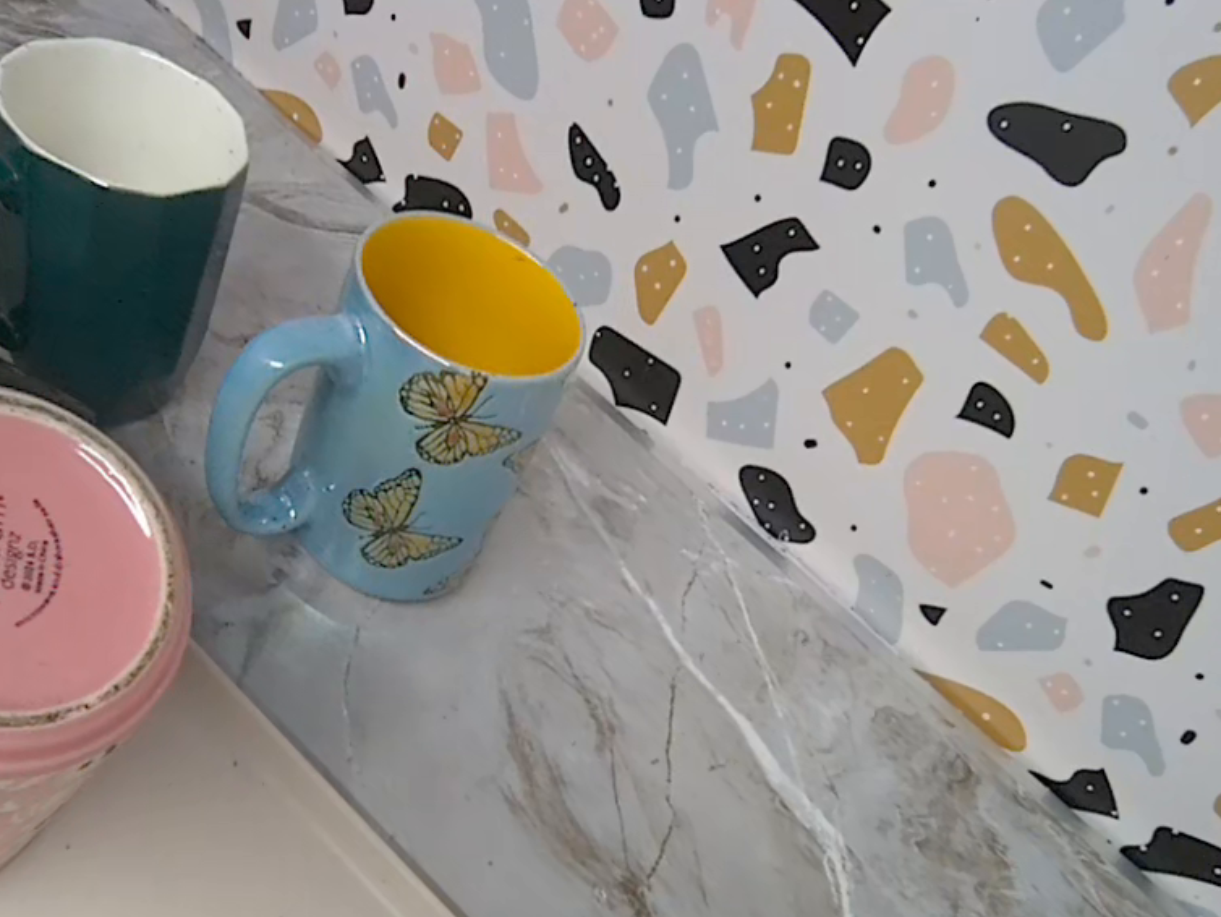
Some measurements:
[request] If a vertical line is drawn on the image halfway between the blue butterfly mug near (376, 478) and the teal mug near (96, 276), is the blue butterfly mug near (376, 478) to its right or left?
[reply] right
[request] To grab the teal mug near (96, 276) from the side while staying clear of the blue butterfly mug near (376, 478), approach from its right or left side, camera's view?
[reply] left
